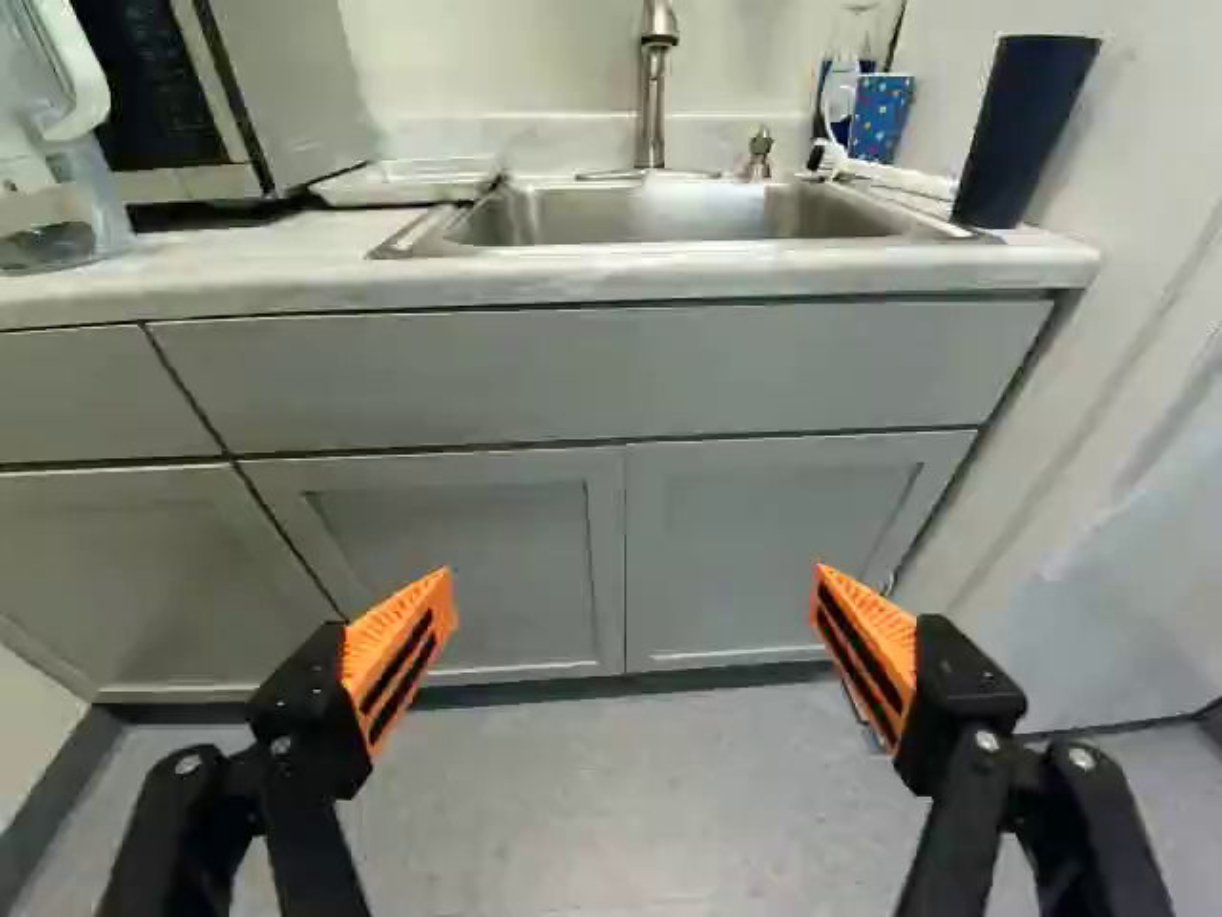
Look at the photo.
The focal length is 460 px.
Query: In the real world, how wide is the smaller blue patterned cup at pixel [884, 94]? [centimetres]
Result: 8.2 cm
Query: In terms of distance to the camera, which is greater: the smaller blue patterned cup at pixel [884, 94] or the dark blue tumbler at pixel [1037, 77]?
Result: The smaller blue patterned cup
